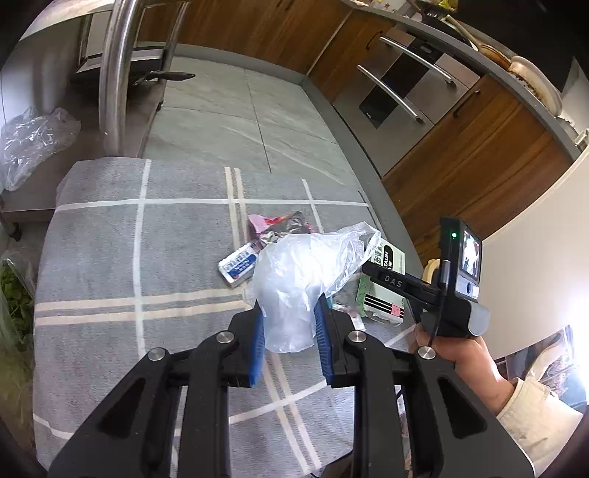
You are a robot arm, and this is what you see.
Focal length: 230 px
The 3D distance between the spot at column 253, row 124 and the spot at column 238, row 64 comes to 30.2 inches.
The spot at column 238, row 64 sits deeper in the scene than the spot at column 258, row 222, by 33.6 inches.
In camera coordinates, the spot at column 350, row 343 has a depth of 2.8 inches.
As for the spot at column 253, row 124 and the spot at column 130, row 308, the farther away is the spot at column 253, row 124.
Measured point to point, the spot at column 130, row 308 and the spot at column 212, row 257 are 4.1 inches apart.
